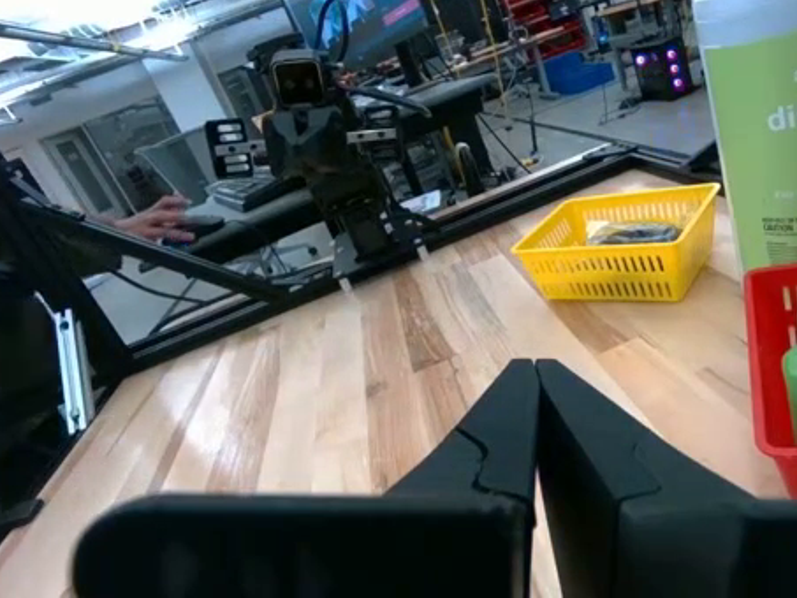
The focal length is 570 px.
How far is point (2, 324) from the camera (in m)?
0.75
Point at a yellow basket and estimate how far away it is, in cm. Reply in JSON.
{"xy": [630, 271], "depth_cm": 44.9}
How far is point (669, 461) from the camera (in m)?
0.07
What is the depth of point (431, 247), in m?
0.77
